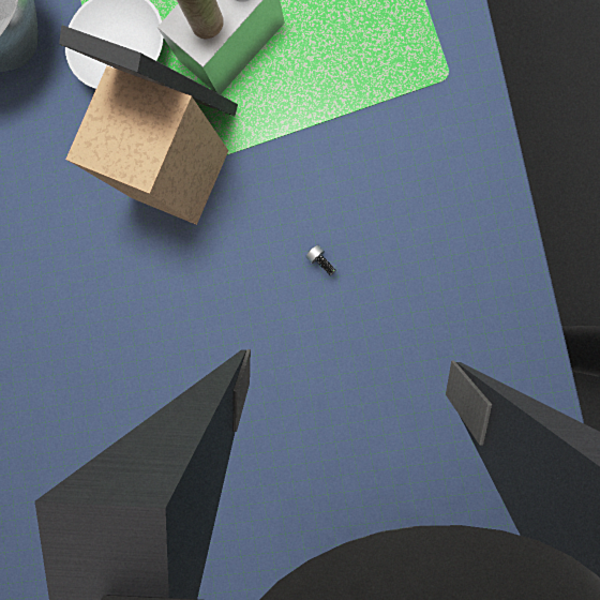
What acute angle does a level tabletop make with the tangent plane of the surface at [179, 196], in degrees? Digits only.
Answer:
90
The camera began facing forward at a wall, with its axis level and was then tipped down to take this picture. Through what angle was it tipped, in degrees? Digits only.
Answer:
82
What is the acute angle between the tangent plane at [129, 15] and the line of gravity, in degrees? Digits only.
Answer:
55
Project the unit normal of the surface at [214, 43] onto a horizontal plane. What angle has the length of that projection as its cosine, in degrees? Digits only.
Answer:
87
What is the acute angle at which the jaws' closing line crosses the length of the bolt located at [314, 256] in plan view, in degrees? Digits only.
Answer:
44
